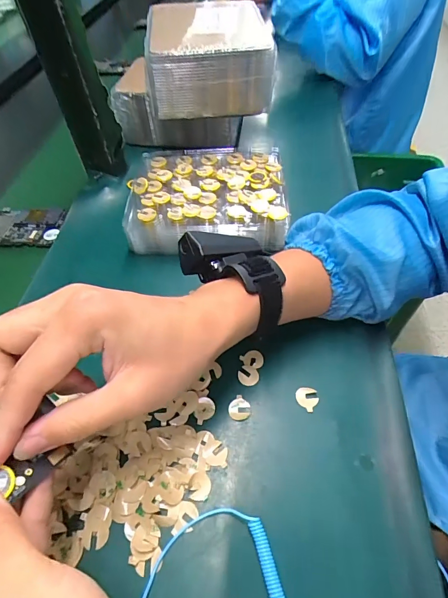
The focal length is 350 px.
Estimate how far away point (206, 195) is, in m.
0.392
